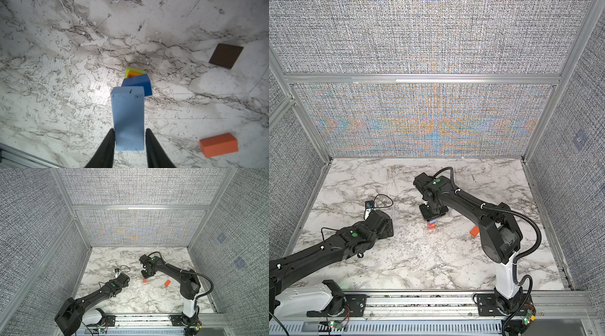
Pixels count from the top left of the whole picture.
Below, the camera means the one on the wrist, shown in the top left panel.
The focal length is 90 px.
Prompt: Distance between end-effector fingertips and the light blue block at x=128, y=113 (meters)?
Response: 0.027 meters

